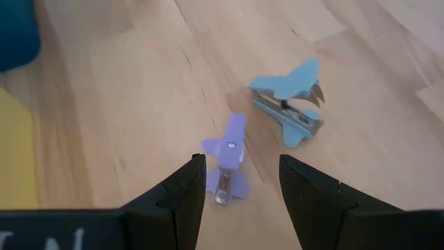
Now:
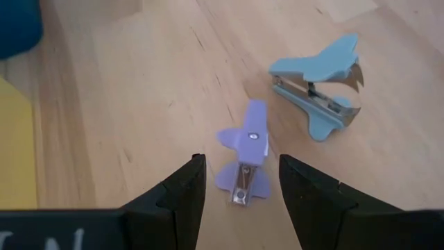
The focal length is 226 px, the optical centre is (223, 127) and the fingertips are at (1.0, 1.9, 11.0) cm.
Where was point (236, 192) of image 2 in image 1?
[217, 193]
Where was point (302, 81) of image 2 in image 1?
[274, 98]
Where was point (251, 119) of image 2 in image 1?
[231, 130]
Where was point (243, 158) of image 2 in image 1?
[223, 165]
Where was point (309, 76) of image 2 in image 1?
[278, 95]
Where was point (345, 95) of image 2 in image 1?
[311, 108]
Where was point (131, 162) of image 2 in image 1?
[125, 169]
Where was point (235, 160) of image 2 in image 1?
[216, 166]
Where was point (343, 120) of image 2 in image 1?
[310, 130]
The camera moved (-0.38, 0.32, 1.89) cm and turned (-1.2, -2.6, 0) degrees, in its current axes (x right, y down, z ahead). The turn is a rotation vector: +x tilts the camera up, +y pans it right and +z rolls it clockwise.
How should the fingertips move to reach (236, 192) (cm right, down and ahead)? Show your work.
Match in image 1: (217, 193)
Lens distortion: small
Without the rotation = (217, 193) rotated by (1.2, 2.6, 0) degrees = (227, 188)
Shift in x = 227 - 236 = -9 px, too small to triangulate
Depth by eye ≈ 12.1 cm
Right of the camera = (x - centre x) * depth / focal length = (236 - 223) * 12.1 / 226 = 0.7 cm
Down from the camera = (y - centre y) * depth / focal length = (192 - 127) * 12.1 / 226 = 3.5 cm
Offset = (right, down, depth) - fingertips = (0.7, 3.5, 12.1) - (1.0, 1.9, 11.0) = (-0.3, 1.6, 1.1) cm
Between the fingers? no
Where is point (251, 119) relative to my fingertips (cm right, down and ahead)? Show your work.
Match in image 1: (231, 130)
Lens distortion: small
Without the rotation = (231, 130) rotated by (1.2, 2.6, 0) degrees = (241, 125)
Shift in x = 241 - 251 = -10 px
Pixels from centre = 241 - 223 = 18 px
Depth = (focal length * move right - pixels from centre * move ahead) / shift = (226 * (-0.38) - 18 * 1.89) / (-10) = (-85.88 - 34.02) / (-10) = -119.9 / (-10) = 12.0 cm
Right of the camera = (x - centre x) * depth / focal length = (251 - 223) * 12.0 / 226 = 1.5 cm
Down from the camera = (y - centre y) * depth / focal length = (119 - 127) * 12.0 / 226 = -0.4 cm
Offset = (right, down, depth) - fingertips = (1.5, -0.4, 12.0) - (1.0, 1.9, 11.0) = (0.5, -2.3, 1.0) cm
Between the fingers? no
